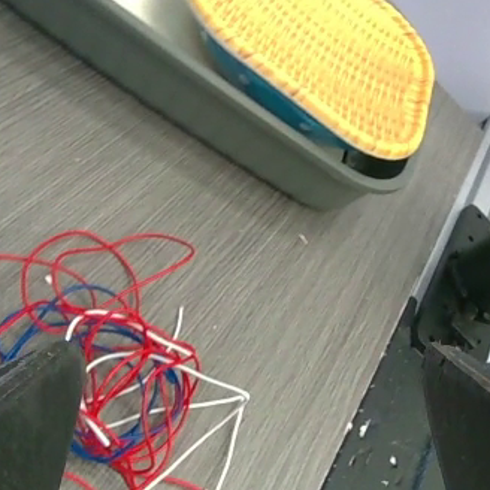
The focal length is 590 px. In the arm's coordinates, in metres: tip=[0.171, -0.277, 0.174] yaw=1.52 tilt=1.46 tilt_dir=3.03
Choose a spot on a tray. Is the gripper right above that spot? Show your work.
Tray: at (163, 69)
Where the gripper would land: (70, 484)
Gap right in the picture ~ -0.001 m
Gap up in the picture ~ 0.232 m
Picture right, in the arm's axes = (cos(yaw), sin(yaw)) = (cos(1.52), sin(1.52)) = (0.051, 0.999)
Picture up, in the arm's axes = (-sin(yaw), cos(yaw)) = (-0.999, 0.051)
Move = gap right * picture right + gap up * picture up = -0.001 * (0.051, 0.999) + 0.232 * (-0.999, 0.051) = (-0.232, 0.011) m
New position = tip + move = (0.171, -0.277) + (-0.232, 0.011) = (-0.061, -0.266) m
Length of the move = sqrt((-0.232)**2 + 0.011**2) = 0.232 m
Lined up (within 0.02 m)? 0.232 >= 0.02, so no
